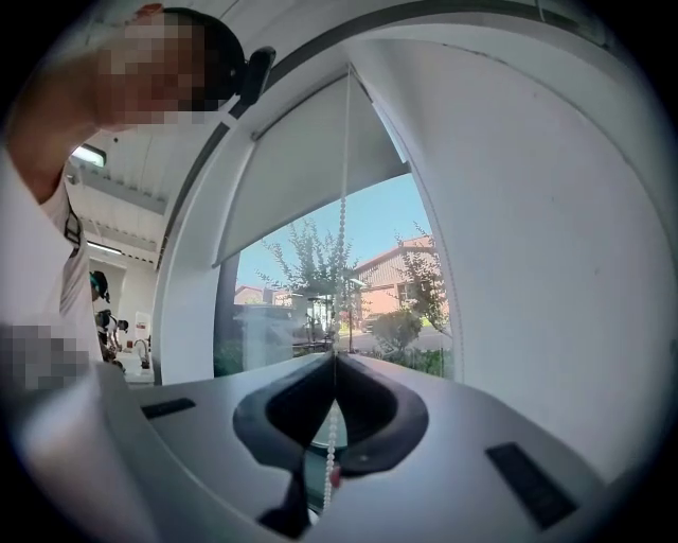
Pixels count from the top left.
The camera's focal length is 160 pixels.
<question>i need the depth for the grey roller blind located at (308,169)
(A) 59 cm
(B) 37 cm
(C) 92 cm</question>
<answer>B</answer>
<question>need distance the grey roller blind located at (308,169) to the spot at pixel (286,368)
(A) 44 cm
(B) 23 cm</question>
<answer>A</answer>
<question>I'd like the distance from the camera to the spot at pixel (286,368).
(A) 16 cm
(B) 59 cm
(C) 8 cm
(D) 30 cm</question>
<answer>C</answer>
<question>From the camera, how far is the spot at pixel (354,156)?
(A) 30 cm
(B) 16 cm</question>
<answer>A</answer>
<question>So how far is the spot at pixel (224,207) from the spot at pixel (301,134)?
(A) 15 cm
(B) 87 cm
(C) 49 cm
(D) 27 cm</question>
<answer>C</answer>
